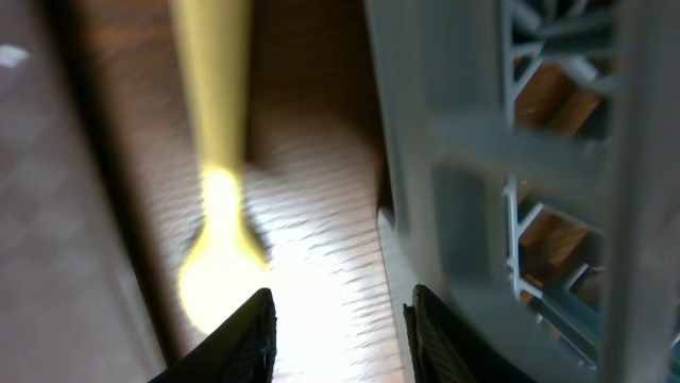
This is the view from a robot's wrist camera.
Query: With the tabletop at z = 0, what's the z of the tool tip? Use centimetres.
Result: Approx. 5.0cm.
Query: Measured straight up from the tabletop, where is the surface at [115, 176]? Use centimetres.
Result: Approx. 0.0cm.
